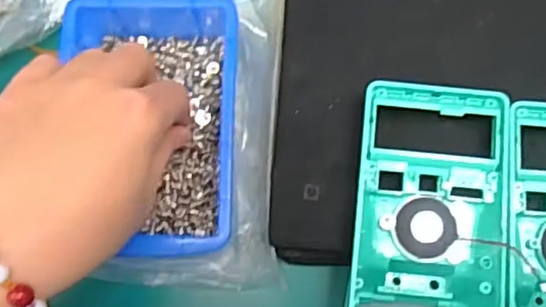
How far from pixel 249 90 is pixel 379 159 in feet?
0.33

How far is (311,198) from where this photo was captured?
1.129 ft

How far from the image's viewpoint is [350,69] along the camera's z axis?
1.186 ft

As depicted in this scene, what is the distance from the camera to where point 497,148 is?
12.83 inches

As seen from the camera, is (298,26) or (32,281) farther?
(298,26)

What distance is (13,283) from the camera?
24.1 cm

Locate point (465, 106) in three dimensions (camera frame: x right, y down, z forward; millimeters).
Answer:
(108, -26, 330)

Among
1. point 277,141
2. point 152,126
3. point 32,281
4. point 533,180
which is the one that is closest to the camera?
point 32,281

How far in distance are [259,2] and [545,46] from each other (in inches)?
7.19

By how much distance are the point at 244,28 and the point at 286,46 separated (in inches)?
1.18

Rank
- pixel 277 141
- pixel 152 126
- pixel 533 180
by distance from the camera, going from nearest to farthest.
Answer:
pixel 152 126
pixel 533 180
pixel 277 141

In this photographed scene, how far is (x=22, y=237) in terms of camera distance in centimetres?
24.5

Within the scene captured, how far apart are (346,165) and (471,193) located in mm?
71

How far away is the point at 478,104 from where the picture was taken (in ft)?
1.10

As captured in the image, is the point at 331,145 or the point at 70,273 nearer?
the point at 70,273

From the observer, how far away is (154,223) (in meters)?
0.35

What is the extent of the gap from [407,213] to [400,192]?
0.01 m

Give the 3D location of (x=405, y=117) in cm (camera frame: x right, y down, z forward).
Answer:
(7.7, -2.1, 34.5)

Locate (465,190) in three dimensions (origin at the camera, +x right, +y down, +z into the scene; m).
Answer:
(0.107, 0.021, 0.327)

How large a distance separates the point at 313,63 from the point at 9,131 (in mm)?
172

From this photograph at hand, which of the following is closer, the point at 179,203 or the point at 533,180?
the point at 533,180

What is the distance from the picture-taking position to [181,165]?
1.213 feet

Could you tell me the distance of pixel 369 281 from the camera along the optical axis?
350 millimetres
